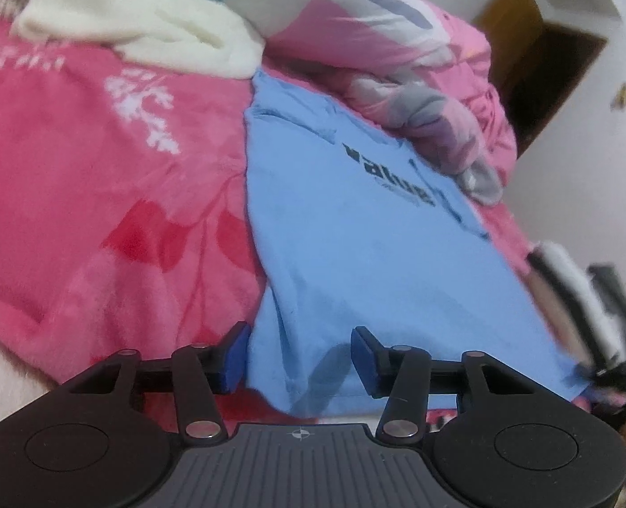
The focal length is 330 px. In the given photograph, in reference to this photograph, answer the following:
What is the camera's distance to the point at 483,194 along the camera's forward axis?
0.764 m

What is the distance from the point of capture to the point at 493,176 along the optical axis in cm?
76.9

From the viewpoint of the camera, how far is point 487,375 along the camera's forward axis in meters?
0.083

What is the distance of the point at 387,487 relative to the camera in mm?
46

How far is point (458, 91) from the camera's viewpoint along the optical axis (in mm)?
824

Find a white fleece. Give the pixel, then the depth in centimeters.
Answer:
(136, 24), 29.7 centimeters

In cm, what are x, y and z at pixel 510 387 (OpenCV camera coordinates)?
(5.5, 3.7, 7.5)

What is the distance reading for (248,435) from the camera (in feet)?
0.198

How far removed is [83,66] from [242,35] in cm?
37.9

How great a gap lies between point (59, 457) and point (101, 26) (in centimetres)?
42.8

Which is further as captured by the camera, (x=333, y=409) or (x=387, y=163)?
(x=387, y=163)

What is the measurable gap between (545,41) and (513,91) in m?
0.634

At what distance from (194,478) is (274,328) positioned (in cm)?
10.9

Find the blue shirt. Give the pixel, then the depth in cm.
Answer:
(372, 247), 27.0 cm

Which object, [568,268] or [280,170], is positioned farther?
[568,268]

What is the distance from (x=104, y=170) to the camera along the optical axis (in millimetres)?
159

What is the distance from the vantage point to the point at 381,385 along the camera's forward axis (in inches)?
3.80

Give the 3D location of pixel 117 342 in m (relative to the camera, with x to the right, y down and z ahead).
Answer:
(-0.075, 0.034, 0.109)

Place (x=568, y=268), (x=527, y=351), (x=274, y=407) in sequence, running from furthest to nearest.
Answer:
1. (x=568, y=268)
2. (x=527, y=351)
3. (x=274, y=407)

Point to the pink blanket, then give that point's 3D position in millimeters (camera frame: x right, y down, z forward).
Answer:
[78, 184], at (-123, -36, 141)
